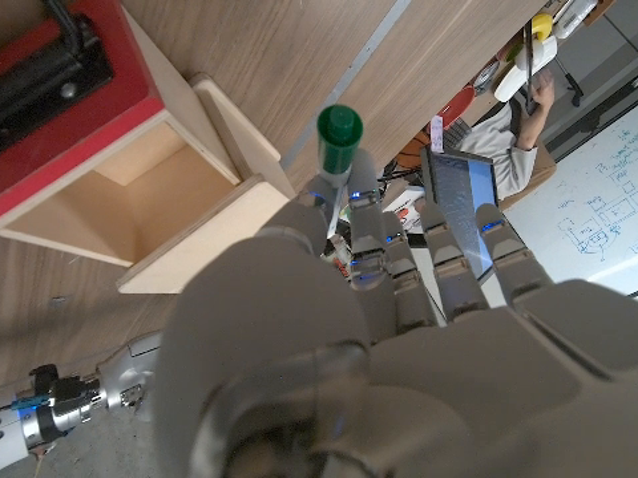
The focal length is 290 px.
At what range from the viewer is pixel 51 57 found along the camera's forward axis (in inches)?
6.52

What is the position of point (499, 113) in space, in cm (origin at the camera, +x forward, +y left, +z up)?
(130.4, -83.3, 53.0)

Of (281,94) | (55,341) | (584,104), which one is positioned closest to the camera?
(281,94)

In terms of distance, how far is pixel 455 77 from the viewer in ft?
1.535

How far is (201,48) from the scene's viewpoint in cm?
24.6

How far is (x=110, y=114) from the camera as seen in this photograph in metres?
0.159

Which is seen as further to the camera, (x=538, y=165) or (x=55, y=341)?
(x=538, y=165)

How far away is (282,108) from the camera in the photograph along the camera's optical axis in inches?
13.32

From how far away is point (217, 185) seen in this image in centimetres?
26.8

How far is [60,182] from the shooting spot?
17.0cm

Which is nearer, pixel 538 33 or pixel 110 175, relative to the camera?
pixel 110 175

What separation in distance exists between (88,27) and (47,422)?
1.248ft

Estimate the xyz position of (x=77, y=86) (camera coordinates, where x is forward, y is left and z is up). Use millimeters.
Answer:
(168, 122, 71)

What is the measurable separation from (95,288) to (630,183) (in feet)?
7.024

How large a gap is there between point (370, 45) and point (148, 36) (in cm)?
21.3

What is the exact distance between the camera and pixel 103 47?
0.172 meters

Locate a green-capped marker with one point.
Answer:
(338, 129)

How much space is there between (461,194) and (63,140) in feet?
2.750
